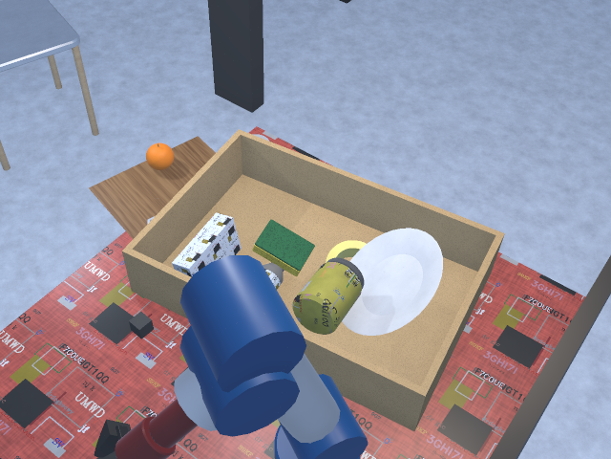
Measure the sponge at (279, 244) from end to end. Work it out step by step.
Real size ≈ 10.2 cm
Edges: (261, 234), (306, 261)
Size in the image = sqrt((306 - 261)^2 + (261 - 234)^2) = 52 px
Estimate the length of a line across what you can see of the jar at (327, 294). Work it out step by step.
Real size ≈ 8.4 cm
Edges: (310, 281), (348, 310)
Size in the image = sqrt((348 - 310)^2 + (310 - 281)^2) = 48 px
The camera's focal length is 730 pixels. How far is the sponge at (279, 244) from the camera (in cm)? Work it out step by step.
Depth = focal length * real size / size in the image = 730 * 10.2 / 52 = 143.2 cm
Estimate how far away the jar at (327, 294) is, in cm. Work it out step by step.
Depth = focal length * real size / size in the image = 730 * 8.4 / 48 = 127.8 cm
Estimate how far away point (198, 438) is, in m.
1.216
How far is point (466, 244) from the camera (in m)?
1.439
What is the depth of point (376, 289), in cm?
131.8
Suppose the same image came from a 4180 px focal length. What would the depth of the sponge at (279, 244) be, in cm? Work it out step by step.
Depth = focal length * real size / size in the image = 4180 * 10.2 / 52 = 819.9 cm
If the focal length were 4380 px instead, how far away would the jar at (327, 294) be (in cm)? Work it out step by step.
Depth = focal length * real size / size in the image = 4380 * 8.4 / 48 = 766.5 cm
